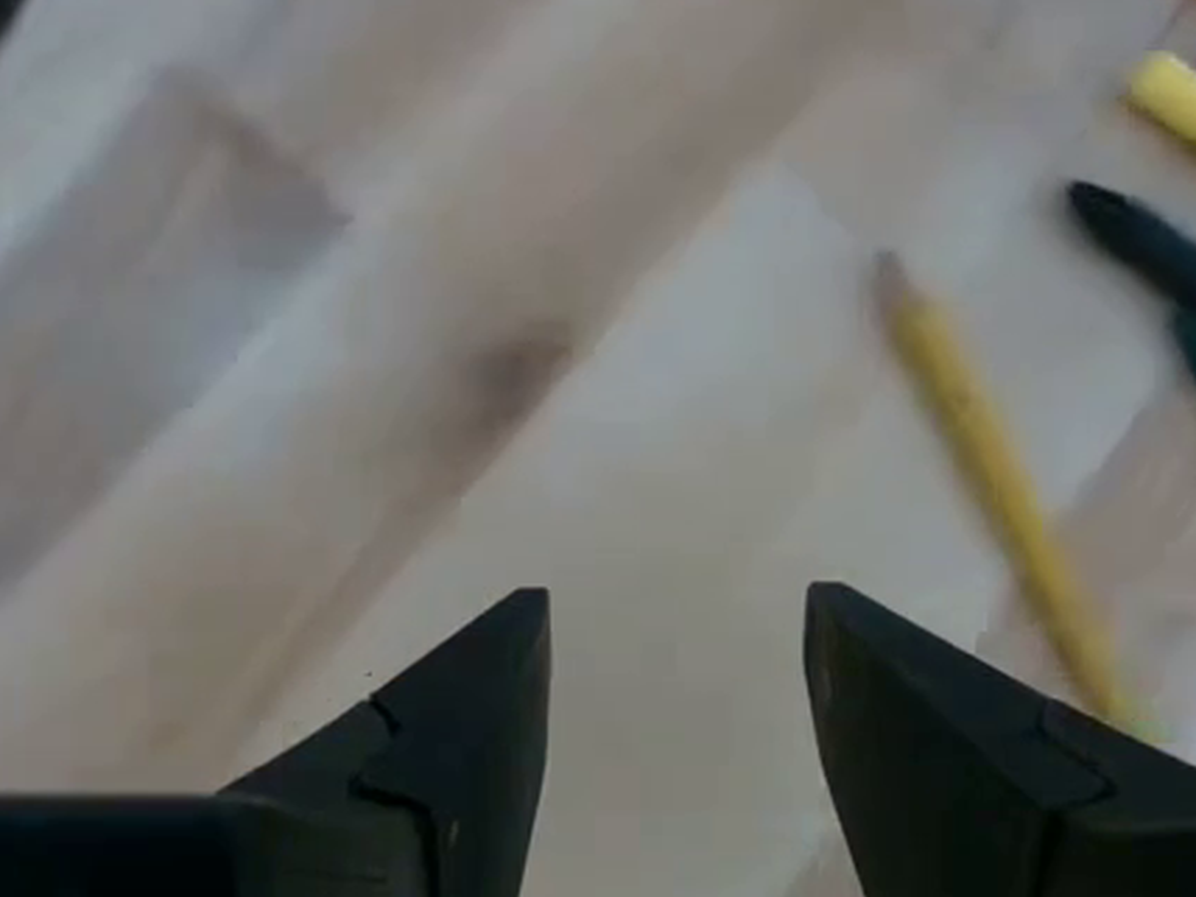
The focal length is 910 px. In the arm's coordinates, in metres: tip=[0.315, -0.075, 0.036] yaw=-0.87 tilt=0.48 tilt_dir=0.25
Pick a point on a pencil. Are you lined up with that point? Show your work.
Pencil: pixel (1001, 493)
Where the gripper would land: (602, 607)
Offset right in the image ≈ 0.073 m
Offset up in the image ≈ 0.020 m
Image right, in the arm's axes = (cos(yaw), sin(yaw)) = (cos(-0.87), sin(-0.87)) = (0.645, -0.764)
Image up, in the arm's axes = (-sin(yaw), cos(yaw)) = (0.764, 0.645)
Move = offset right · image right + offset up · image up = 0.073 · (0.645, -0.764) + 0.020 · (0.764, 0.645) = (0.062, -0.043) m
Goal = tip + move = (0.315, -0.075) + (0.062, -0.043) = (0.377, -0.118) m
Length of the move = √(0.062² + (-0.043)²) = 0.075 m
Lined up (within 0.02 m)? 0.075 ≥ 0.02, so no
